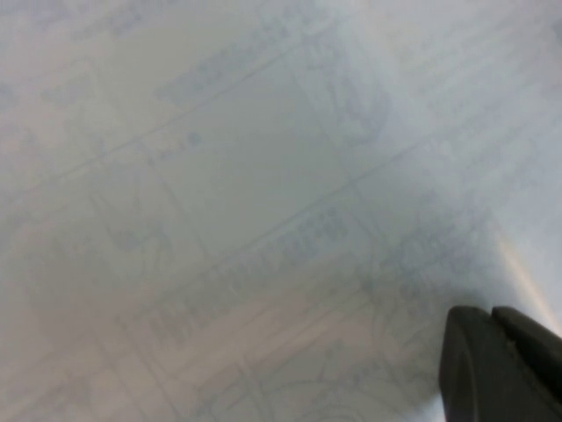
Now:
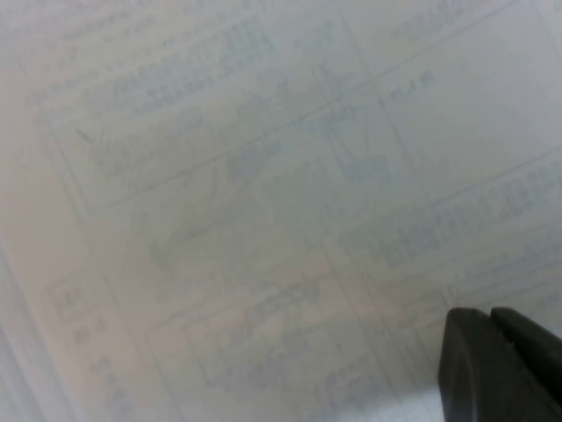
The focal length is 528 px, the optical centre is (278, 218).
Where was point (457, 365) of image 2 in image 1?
on the gripper
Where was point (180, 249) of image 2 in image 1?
out of view
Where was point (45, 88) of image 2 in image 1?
out of view
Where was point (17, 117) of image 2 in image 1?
out of view
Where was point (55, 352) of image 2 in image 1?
out of view
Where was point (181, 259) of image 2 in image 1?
out of view
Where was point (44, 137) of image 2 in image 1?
out of view
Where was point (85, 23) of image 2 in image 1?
out of view
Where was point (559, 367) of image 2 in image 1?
on the gripper
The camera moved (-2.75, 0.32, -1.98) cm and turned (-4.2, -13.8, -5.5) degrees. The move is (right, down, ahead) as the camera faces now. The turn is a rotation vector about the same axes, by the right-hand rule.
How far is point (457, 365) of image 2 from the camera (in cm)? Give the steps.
In image 1: it moves with the camera, so can't triangulate
Depth by eye ≈ 10.1 cm
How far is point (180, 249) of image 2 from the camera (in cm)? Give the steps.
In image 1: out of view, so can't triangulate
Depth by eye ≈ 14.3 cm
